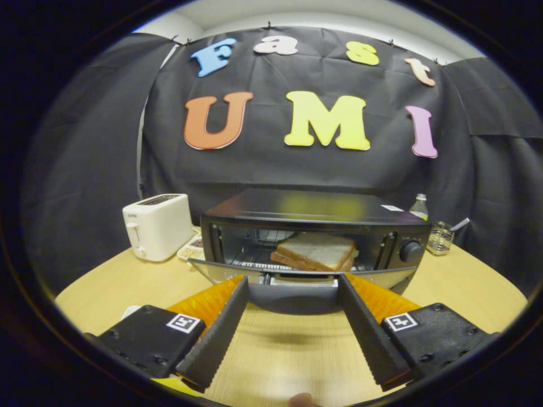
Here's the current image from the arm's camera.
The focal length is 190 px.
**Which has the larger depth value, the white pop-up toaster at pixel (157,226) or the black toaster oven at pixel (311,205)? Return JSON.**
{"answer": "white pop-up toaster"}

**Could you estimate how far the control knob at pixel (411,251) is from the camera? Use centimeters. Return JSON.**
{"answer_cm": 18.2}

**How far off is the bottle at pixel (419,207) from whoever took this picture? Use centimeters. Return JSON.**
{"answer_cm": 36.7}

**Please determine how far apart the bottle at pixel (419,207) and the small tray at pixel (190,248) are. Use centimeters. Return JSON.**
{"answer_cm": 61.8}

